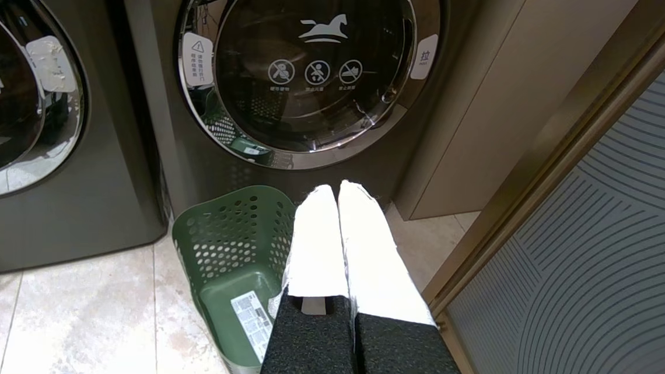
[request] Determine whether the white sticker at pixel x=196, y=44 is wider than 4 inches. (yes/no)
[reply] no
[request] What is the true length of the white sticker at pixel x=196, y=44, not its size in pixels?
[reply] about 4 inches
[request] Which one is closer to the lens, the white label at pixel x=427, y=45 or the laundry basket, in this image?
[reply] the white label
